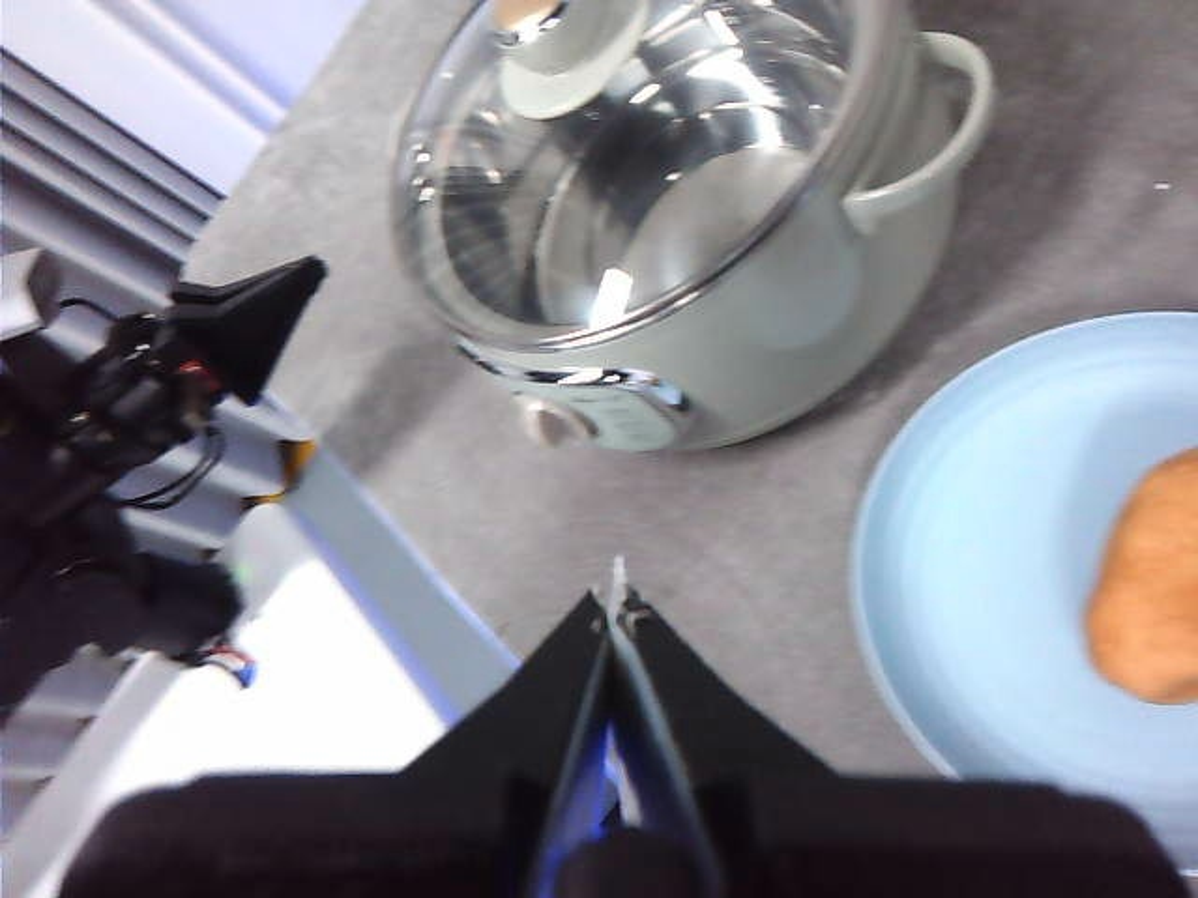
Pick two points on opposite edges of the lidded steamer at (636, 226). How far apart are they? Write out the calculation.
True span ≈ 25.8 cm
Opposite edges: (392, 226), (951, 226)
Apparent span = 951 − 392 = 559 px
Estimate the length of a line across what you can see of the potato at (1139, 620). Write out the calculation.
True span ≈ 7.1 cm
Opposite edges: (1139, 483), (1139, 698)
Apparent span = 698 − 483 = 215 px
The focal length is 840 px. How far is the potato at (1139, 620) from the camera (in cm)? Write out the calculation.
Depth = focal length × true span / apparent span = 840 × 7.1 / 215 = 27.7 cm
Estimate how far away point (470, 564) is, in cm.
49.4
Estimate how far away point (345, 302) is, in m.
0.645
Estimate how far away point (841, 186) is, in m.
0.297
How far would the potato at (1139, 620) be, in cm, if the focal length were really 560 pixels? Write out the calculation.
Depth = focal length × true span / apparent span = 560 × 7.1 / 215 = 18.5 cm
